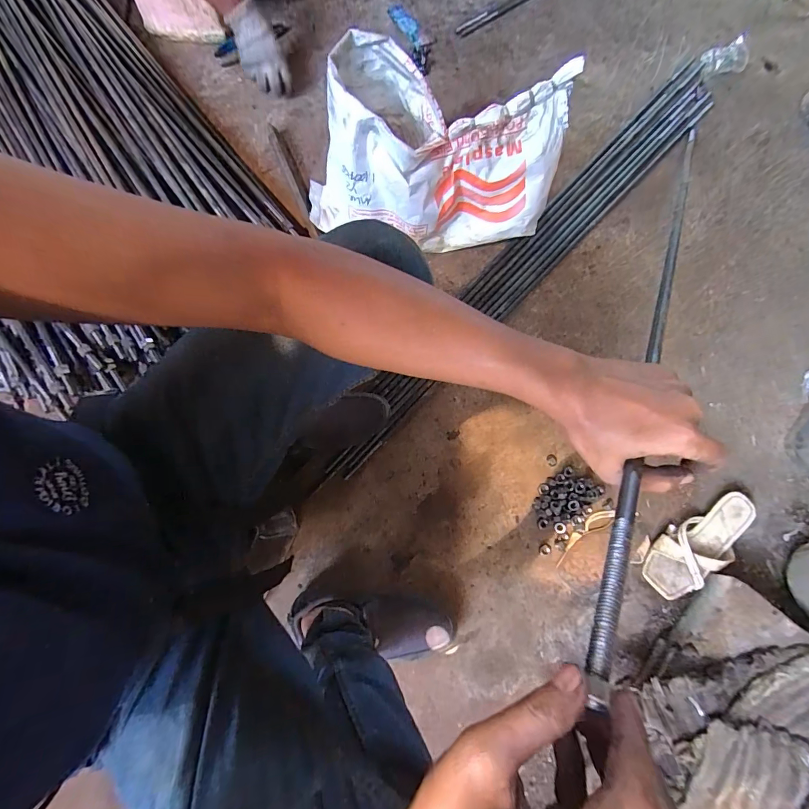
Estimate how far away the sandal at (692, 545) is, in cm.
71.5
